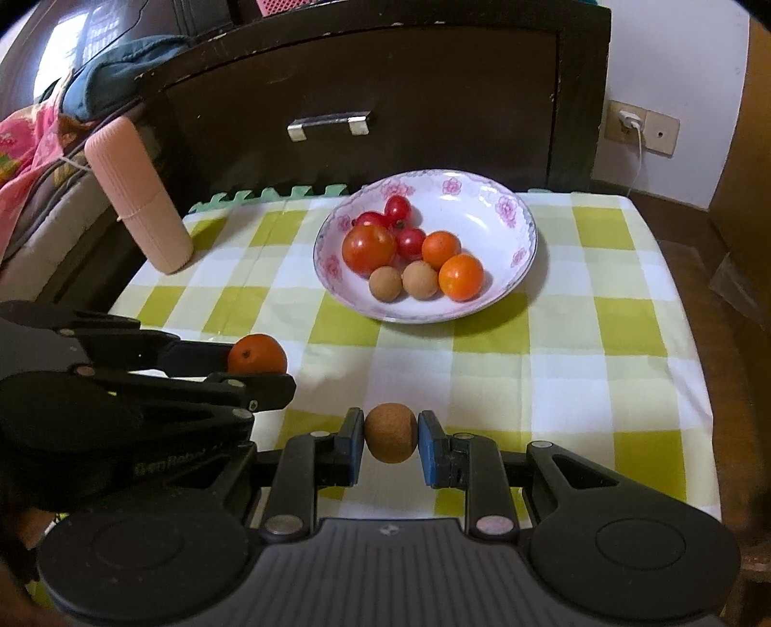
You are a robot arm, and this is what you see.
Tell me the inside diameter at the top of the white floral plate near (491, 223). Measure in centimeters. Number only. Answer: 17.6
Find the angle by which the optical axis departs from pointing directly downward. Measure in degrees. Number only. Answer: 38
